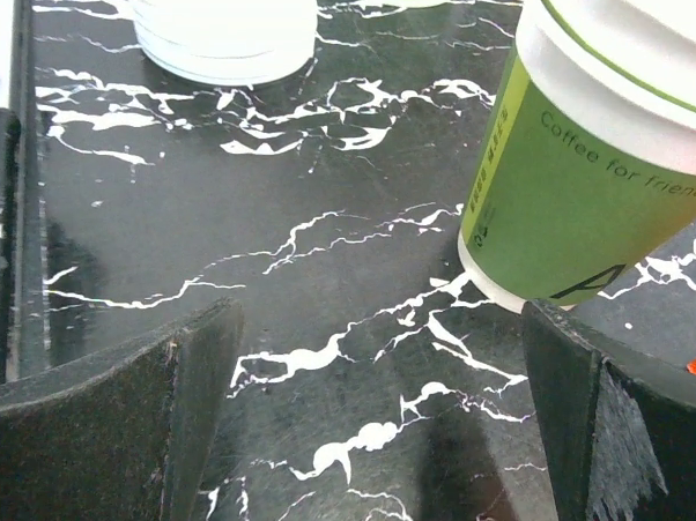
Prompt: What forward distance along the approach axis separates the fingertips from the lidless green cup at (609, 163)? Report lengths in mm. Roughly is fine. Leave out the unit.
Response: 17

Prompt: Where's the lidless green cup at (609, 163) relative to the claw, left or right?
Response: right

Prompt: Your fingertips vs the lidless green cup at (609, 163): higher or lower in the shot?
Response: lower

